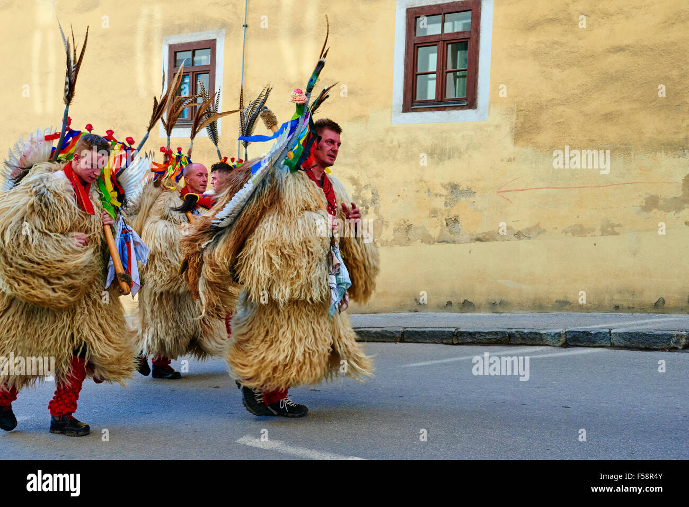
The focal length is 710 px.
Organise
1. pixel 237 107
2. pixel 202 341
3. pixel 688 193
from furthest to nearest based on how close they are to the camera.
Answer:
pixel 237 107, pixel 688 193, pixel 202 341

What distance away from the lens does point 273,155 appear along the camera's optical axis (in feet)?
15.4

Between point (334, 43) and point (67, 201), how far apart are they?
6.88 meters

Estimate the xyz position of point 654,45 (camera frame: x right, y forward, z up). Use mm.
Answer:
(3813, 8727, 2557)

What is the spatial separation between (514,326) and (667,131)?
10.3ft

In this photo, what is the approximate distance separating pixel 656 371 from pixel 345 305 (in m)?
3.06

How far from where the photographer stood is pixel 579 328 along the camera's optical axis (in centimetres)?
765

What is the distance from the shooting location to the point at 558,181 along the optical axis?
916cm

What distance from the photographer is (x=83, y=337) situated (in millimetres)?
4488

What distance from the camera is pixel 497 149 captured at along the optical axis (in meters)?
9.48

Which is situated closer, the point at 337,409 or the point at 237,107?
the point at 337,409

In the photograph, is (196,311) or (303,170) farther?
(196,311)

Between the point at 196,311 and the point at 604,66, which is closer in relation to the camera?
the point at 196,311

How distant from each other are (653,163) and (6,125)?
1136cm

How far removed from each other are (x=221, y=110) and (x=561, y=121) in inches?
212

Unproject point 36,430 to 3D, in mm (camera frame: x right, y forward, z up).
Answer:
(-2000, 4609, -1154)

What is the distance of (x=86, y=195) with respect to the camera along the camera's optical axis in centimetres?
458

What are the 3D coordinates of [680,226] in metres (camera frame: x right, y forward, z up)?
(4.08, 8.60, 0.33)

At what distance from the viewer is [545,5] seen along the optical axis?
9.24m

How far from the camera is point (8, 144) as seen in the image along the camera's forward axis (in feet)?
44.0

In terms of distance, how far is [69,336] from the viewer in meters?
4.45

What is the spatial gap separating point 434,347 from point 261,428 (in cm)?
364
